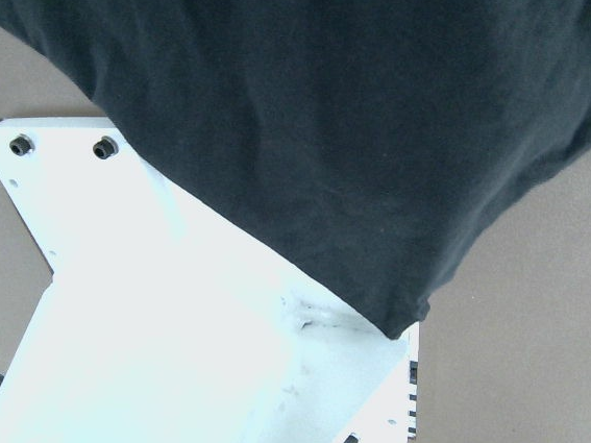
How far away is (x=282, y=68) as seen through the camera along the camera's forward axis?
0.185 m

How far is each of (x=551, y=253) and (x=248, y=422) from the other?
0.560 ft

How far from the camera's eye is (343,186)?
19.7 centimetres

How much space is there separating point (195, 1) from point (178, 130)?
57mm

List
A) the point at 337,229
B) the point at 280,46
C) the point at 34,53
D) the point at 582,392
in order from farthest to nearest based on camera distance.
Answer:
the point at 582,392, the point at 34,53, the point at 337,229, the point at 280,46

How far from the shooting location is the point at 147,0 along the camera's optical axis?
7.79 inches

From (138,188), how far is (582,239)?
21.9cm

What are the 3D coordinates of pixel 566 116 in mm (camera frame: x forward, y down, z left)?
(177, -38, -98)

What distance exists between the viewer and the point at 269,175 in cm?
21.5

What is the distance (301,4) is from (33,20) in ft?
0.443

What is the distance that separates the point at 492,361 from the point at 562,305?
0.191ft

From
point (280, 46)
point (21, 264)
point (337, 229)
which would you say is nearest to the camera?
point (280, 46)

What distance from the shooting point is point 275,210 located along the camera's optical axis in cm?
22.3

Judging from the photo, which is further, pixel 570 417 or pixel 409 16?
pixel 570 417

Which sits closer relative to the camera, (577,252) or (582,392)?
(577,252)

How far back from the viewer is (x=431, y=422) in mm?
340

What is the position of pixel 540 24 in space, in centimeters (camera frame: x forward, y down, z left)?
(15.7, -6.3, -7.9)

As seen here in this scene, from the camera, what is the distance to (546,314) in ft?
0.831

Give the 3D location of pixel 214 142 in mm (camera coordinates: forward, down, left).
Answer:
(219, -36, 37)

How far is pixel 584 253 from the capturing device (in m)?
0.225

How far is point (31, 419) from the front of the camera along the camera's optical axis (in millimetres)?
224

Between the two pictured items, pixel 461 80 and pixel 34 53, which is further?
pixel 34 53

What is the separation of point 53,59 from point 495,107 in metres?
0.198
